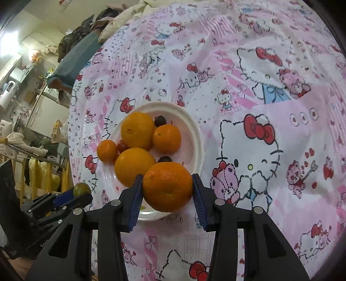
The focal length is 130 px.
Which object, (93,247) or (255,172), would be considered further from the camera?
(93,247)

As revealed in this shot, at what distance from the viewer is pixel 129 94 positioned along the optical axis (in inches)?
11.86

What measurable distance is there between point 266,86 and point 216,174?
0.151 meters

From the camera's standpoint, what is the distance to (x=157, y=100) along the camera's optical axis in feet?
0.813

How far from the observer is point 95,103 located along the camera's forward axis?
0.348m

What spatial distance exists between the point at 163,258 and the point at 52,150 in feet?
7.638

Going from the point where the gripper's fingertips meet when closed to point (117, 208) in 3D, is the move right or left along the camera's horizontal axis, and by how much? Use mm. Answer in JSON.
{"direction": "left", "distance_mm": 31}

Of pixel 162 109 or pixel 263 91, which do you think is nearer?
pixel 263 91

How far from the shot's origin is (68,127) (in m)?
0.361

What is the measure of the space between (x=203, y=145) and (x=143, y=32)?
1.440ft

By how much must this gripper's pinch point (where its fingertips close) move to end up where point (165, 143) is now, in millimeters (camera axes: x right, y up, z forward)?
(-4, 38, 57)

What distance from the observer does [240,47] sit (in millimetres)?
185

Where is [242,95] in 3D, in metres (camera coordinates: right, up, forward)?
(0.108, 0.070, 0.163)

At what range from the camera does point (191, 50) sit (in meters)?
0.254

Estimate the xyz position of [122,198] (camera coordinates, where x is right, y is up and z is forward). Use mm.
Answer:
(-30, -37, 82)

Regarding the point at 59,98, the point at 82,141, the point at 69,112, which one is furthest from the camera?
the point at 59,98

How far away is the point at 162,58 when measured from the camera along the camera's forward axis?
26.7cm

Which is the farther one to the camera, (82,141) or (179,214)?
(82,141)

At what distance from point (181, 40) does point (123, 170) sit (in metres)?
0.343

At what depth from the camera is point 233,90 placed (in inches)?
6.79

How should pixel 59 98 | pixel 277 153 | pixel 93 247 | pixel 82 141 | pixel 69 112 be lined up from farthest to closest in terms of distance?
pixel 59 98 > pixel 69 112 > pixel 82 141 > pixel 93 247 > pixel 277 153

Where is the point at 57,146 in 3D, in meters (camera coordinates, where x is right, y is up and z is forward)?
(-1.720, -0.044, 1.565)

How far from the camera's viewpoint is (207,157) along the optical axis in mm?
172

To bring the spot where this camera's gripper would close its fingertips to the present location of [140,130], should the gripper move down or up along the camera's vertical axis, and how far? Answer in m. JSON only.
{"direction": "up", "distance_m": 0.057}

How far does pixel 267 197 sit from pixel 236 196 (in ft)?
0.135

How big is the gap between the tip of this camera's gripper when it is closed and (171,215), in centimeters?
7.8

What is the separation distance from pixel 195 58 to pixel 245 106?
149 mm
